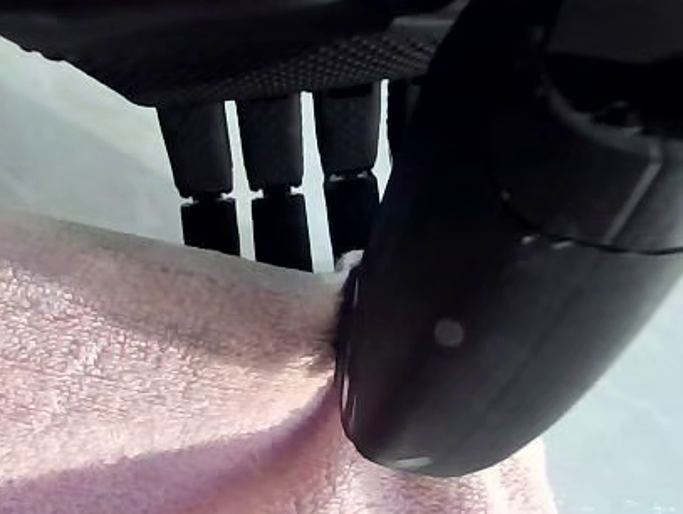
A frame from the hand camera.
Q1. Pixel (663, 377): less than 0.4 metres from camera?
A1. yes

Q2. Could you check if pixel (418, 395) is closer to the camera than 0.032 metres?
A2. no

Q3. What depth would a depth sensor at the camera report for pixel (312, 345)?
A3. 0.096 metres

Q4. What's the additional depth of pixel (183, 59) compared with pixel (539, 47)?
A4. 0.020 metres

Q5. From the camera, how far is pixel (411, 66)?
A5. 0.075 metres

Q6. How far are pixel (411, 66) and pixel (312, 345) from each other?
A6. 0.052 metres

